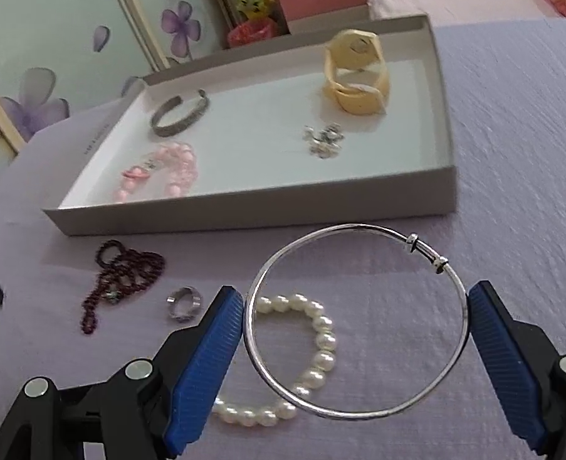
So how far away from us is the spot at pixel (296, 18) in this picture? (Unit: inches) about 69.4 in
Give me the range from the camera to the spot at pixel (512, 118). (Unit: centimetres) about 21.9 cm
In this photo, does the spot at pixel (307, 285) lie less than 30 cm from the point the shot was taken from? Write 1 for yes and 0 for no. 1
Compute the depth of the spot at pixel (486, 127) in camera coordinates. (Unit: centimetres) about 22.4 cm
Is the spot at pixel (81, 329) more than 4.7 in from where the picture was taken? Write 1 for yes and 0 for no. 1
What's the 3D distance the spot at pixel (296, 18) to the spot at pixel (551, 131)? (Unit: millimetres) about 1862 mm
